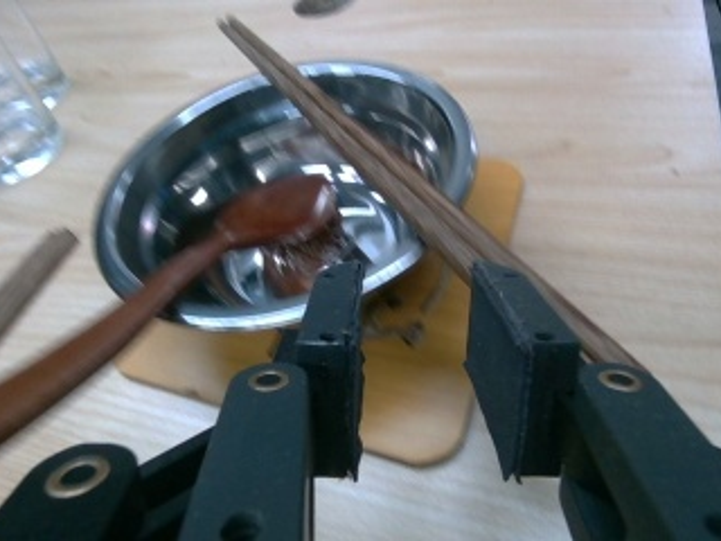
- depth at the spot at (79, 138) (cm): 31
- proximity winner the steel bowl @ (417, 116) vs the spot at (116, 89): steel bowl @ (417, 116)
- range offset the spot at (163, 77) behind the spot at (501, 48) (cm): 6
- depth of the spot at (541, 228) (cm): 20
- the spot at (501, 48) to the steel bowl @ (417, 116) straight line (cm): 13
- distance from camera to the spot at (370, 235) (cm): 21
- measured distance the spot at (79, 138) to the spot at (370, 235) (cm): 22
